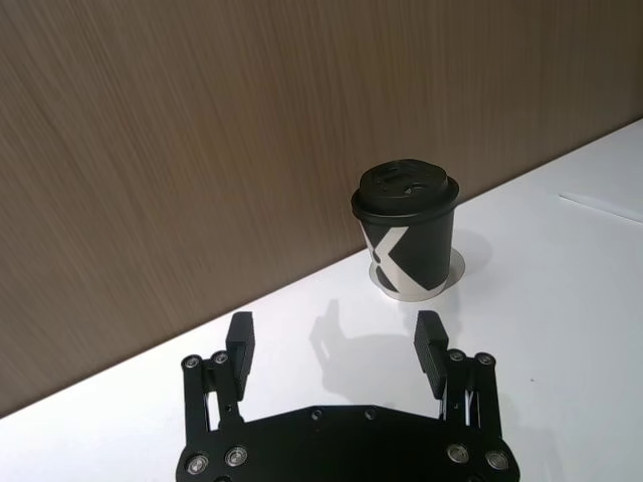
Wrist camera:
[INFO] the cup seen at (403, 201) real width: 7.4 cm
